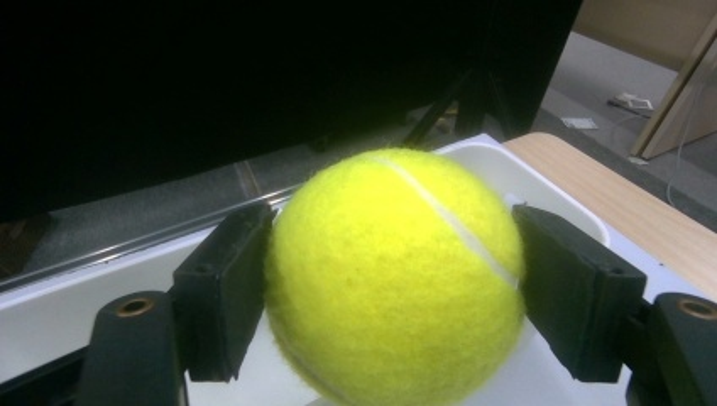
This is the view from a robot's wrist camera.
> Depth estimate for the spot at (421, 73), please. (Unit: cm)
About 124.5 cm.
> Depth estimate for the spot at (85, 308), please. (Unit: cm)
About 16.3 cm.
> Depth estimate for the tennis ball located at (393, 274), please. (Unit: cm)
About 6.3 cm.
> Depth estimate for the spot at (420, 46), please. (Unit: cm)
About 114.6 cm.
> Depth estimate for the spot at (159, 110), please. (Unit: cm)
About 96.0 cm.
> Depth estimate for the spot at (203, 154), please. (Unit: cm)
About 112.5 cm.
